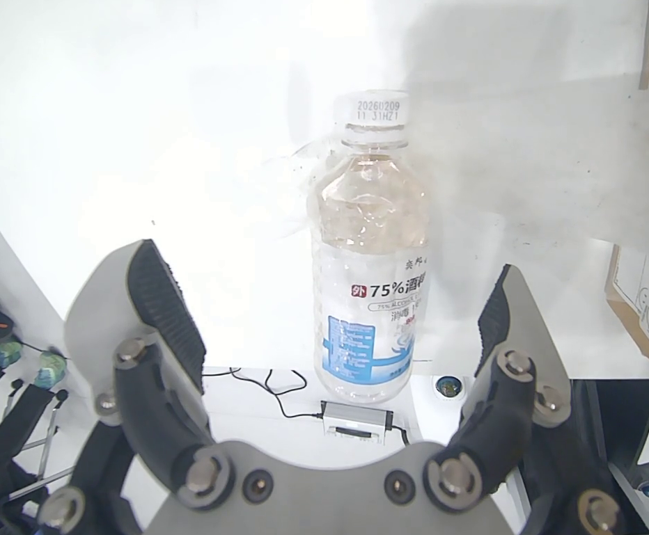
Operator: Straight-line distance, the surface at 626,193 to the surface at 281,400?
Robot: That's roughly 54.0 inches.
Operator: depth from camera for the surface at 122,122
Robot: It's roughly 8.2 inches from the lens.
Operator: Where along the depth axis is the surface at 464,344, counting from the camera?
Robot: Approximately 9.8 inches.
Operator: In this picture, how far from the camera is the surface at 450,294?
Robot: Close to 8.9 inches.
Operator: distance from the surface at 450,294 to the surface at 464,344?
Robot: About 1.9 inches, straight-line.
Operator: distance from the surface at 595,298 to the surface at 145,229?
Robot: My estimate is 12.6 inches.
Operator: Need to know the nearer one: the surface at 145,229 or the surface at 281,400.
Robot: Pretty sure it's the surface at 145,229.
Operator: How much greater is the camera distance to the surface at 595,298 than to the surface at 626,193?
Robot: By about 1.6 inches.
